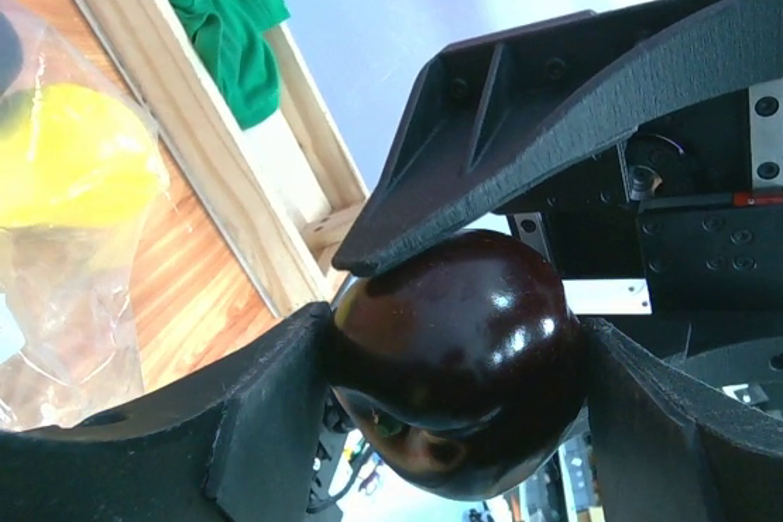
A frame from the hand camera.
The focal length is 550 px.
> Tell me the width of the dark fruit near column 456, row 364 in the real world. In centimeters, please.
5.4
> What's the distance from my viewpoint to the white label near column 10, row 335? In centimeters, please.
17.2
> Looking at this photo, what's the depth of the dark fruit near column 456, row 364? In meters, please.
0.106
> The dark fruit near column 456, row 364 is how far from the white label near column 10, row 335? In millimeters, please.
156
